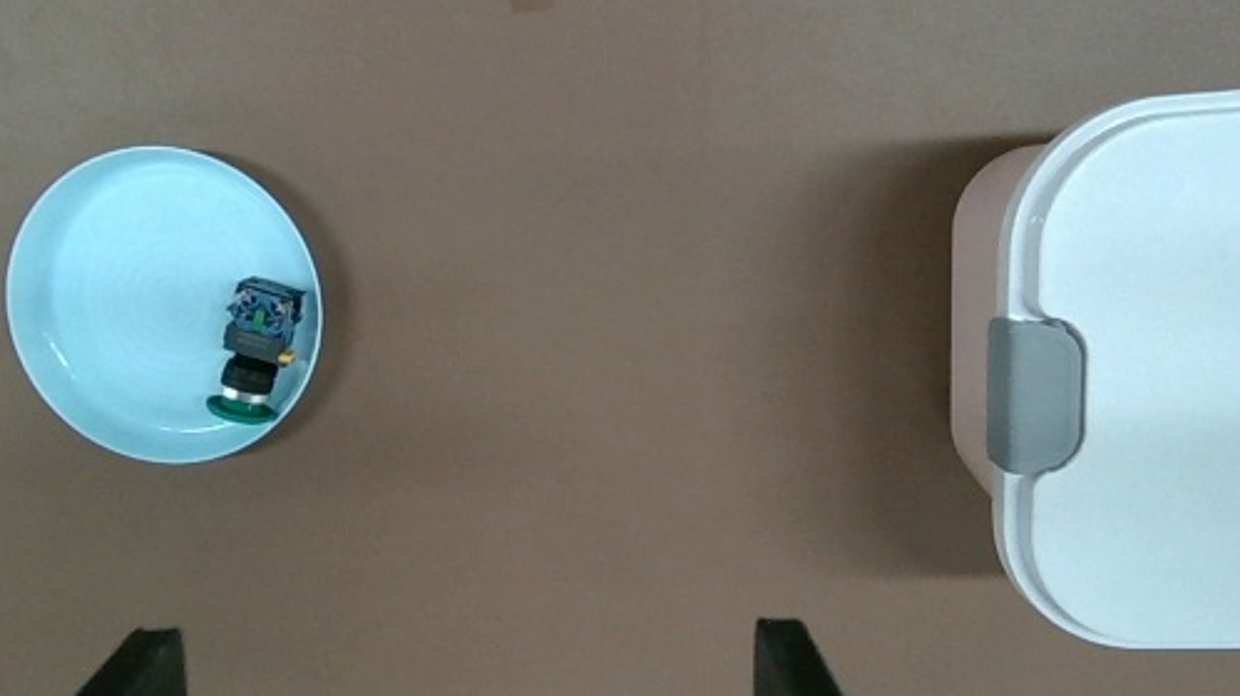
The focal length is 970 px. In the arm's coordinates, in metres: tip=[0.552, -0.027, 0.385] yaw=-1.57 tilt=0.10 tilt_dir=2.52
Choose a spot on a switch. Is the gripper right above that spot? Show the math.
Switch: pixel (262, 346)
Where the gripper would land: (559, 269)
Error right in the picture: about -0.165 m
Error up in the picture: about -0.037 m
Picture right, in the arm's axes = (cos(yaw), sin(yaw)) = (cos(-1.57), sin(-1.57)) = (0.001, -1.000)
Picture up, in the arm's axes = (-sin(yaw), cos(yaw)) = (1.000, 0.001)
Move = error right * picture right + error up * picture up = -0.165 * (0.001, -1.000) + (-0.037) * (1.000, 0.001) = (-0.037, 0.165) m
Target = tip + move = (0.552, -0.027) + (-0.037, 0.165) = (0.515, 0.138) m
Length of the move = sqrt((-0.037)^2 + 0.165^2) = 0.169 m
Lined up (within 0.02 m)? 0.169 >= 0.02, so no
